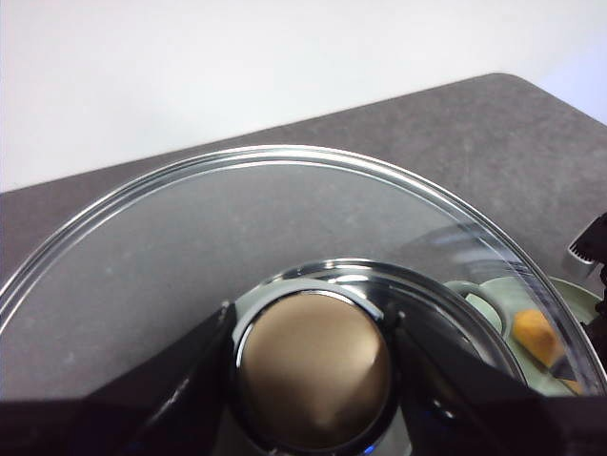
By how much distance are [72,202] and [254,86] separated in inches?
13.59

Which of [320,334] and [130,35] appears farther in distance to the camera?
[130,35]

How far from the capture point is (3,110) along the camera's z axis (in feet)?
1.99

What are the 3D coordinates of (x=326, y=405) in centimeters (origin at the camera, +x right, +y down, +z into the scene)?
(0.5, 4.1, 10.0)

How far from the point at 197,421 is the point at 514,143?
797 millimetres

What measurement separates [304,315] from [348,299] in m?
0.01

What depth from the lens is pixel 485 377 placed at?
85 millimetres

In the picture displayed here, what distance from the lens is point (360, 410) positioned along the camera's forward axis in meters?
0.10

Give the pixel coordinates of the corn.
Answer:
(537, 335)

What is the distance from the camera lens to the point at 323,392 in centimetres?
10.1

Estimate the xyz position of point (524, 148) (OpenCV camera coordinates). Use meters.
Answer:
(0.383, -0.138, 0.747)

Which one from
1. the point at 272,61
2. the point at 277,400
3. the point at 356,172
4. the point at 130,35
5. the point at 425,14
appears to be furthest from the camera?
the point at 425,14

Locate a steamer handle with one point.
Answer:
[492, 306]

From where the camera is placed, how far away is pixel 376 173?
19.9 cm

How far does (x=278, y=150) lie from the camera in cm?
19.7

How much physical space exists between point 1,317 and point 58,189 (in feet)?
1.96

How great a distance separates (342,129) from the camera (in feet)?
2.65

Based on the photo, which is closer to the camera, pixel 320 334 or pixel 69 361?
pixel 320 334

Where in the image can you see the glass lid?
(237, 218)

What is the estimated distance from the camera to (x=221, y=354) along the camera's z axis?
4.23 inches
